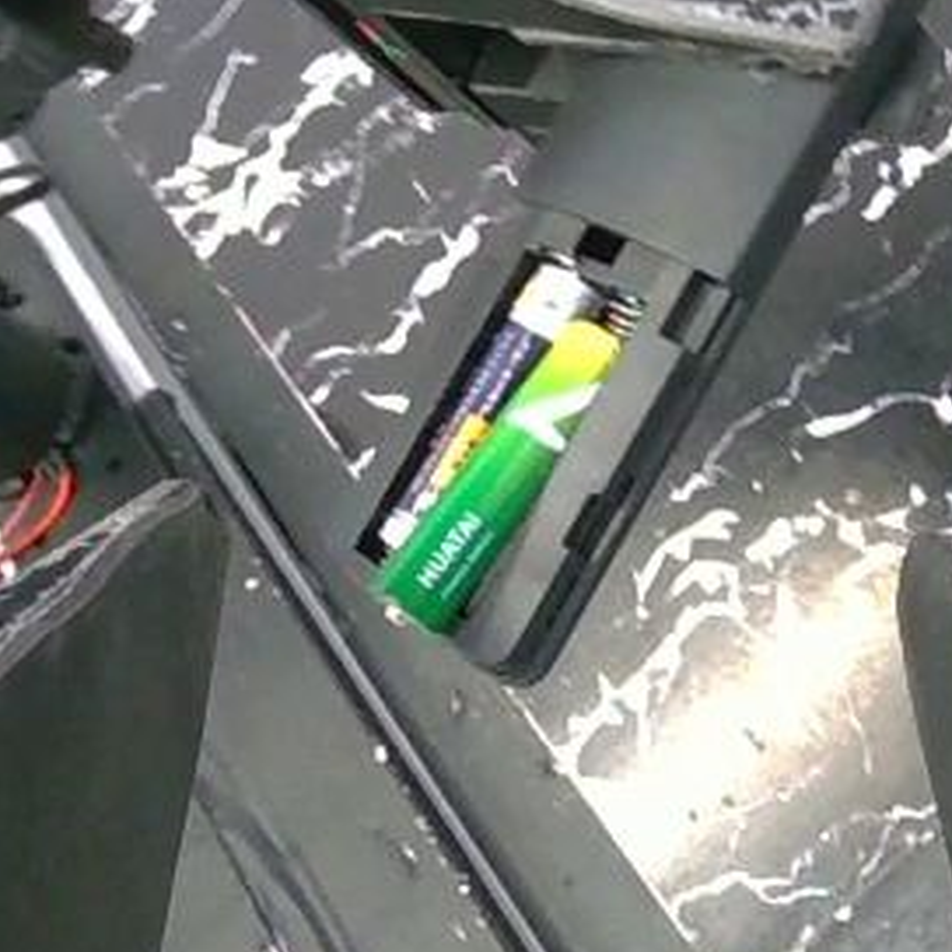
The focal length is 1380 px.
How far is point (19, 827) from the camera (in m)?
0.10
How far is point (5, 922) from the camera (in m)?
0.09
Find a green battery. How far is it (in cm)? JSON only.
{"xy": [470, 523], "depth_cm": 16.5}
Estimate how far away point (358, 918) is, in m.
0.40
